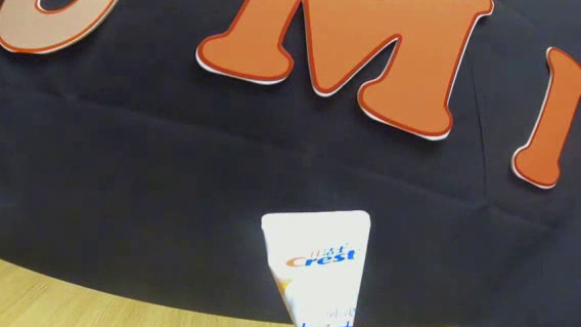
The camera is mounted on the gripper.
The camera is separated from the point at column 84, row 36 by 362 millimeters.
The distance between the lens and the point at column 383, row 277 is 526 millimeters.
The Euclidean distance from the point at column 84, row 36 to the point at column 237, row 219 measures 393 millimeters.
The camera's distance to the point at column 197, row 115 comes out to 425 millimeters.
